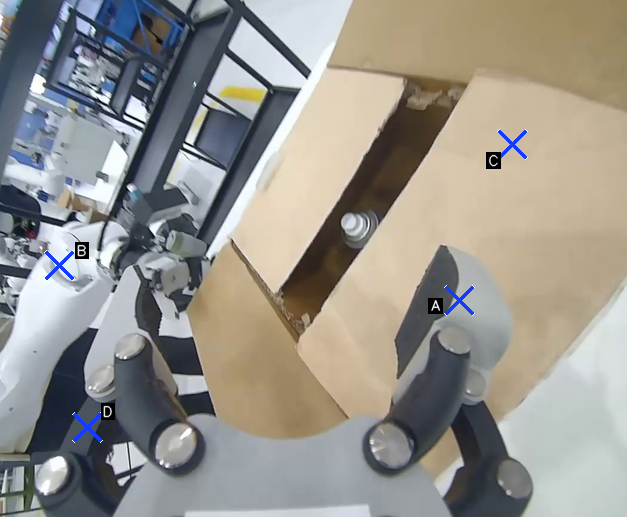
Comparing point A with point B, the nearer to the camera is point A.
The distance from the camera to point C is 0.168 m.
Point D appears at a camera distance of 0.068 m.
